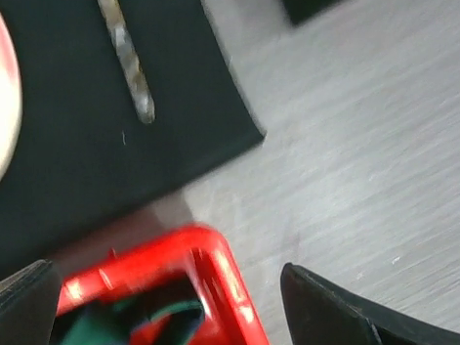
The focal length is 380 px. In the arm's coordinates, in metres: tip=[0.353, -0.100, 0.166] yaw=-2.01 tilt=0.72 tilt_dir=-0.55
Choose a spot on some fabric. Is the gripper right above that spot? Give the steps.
Fabric: at (87, 163)
Spot straight below the gripper: (153, 214)
Offset right in the picture ≈ -0.048 m
Offset up in the picture ≈ 0.039 m
Picture right, in the arm's axes = (cos(yaw), sin(yaw)) = (cos(-2.01), sin(-2.01)) = (-0.425, -0.905)
Picture up, in the arm's axes = (-sin(yaw), cos(yaw)) = (0.905, -0.425)
Move = offset right · picture right + offset up · picture up = -0.048 · (-0.425, -0.905) + 0.039 · (0.905, -0.425) = (0.056, 0.027) m
Target = tip + move = (0.353, -0.100) + (0.056, 0.027) = (0.409, -0.073) m
Length of the move = √(0.056² + 0.027²) = 0.062 m
Lined up (within 0.02 m)? 0.062 ≥ 0.02, so no
